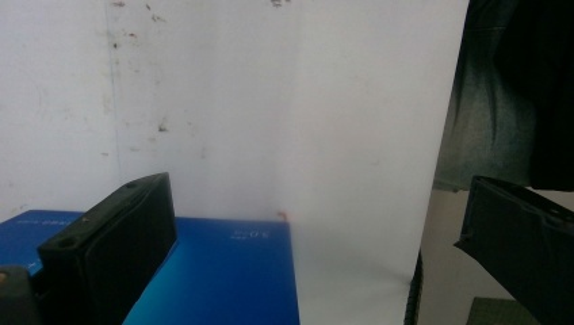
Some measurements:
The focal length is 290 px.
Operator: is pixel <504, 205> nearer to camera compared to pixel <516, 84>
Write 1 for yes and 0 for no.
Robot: 1
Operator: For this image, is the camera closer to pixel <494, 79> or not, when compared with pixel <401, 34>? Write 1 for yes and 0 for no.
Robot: 0
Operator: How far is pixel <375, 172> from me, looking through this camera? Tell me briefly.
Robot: I'd estimate 11.1 in.
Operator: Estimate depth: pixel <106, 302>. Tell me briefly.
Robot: 2.5 in from the camera.
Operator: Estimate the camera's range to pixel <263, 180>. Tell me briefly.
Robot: Roughly 10.9 in from the viewpoint.
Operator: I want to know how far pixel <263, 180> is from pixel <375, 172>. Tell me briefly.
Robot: roughly 4.2 in
